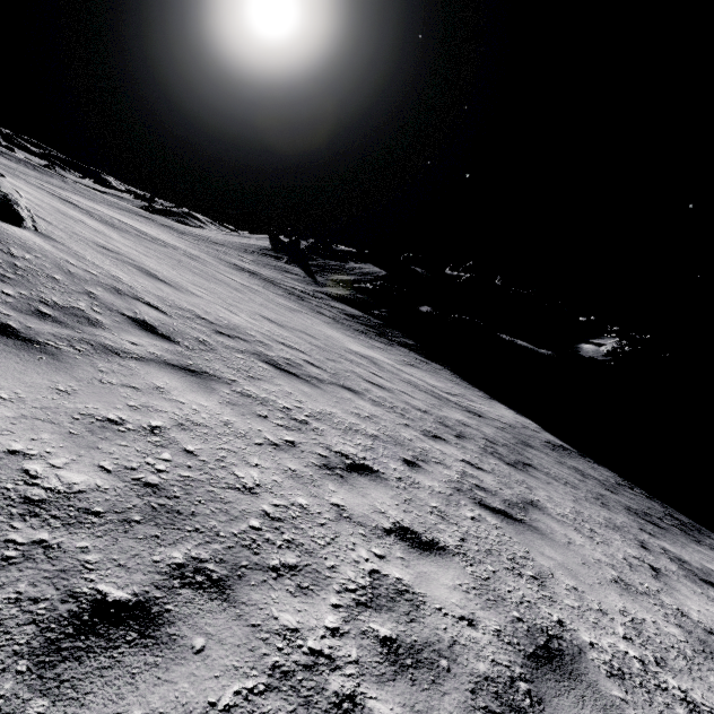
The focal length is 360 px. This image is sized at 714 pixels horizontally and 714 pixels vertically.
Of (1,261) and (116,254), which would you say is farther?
(116,254)

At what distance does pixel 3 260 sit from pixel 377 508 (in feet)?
15.6

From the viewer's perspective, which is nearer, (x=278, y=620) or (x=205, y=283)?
(x=278, y=620)

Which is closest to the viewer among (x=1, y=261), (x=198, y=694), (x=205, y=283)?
(x=198, y=694)

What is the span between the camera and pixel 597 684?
244cm

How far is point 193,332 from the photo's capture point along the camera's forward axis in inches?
223

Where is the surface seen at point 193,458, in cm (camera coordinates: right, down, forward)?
(-115, 71, 255)

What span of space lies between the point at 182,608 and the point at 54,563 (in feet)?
1.75

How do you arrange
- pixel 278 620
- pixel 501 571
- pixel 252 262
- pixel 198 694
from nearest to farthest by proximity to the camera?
pixel 198 694 → pixel 278 620 → pixel 501 571 → pixel 252 262

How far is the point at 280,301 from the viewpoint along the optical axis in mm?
20244

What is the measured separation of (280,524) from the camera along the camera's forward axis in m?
2.38

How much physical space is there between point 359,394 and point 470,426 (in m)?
5.30

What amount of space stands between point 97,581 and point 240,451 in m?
1.52

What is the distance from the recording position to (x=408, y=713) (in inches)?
62.9

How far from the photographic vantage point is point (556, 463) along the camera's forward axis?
12.9 metres

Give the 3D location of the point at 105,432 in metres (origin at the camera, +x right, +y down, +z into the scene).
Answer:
(-1.61, 0.48, 2.32)

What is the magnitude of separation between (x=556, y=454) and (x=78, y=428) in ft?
54.8

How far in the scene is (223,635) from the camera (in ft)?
4.99

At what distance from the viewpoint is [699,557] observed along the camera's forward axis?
9.16 metres

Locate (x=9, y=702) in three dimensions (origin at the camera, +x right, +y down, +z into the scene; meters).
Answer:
(-0.99, 0.99, 1.03)

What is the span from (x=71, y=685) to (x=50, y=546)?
1.87 feet

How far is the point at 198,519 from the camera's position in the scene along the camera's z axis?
6.72 feet

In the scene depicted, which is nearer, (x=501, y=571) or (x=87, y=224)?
(x=501, y=571)
